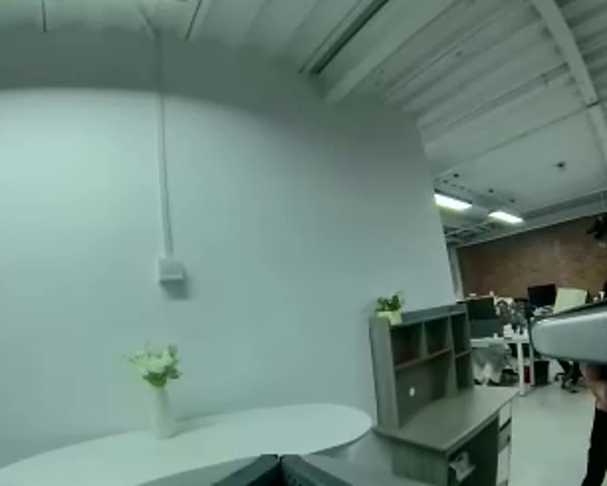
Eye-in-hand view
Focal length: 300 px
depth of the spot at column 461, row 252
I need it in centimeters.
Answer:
551.3
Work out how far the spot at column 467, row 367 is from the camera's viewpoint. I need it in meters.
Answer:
1.749
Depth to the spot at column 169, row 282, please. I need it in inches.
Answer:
39.3
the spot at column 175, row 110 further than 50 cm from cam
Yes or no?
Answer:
Yes
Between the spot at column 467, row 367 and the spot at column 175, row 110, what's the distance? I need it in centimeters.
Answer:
218.1
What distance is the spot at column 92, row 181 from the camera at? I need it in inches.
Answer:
36.9
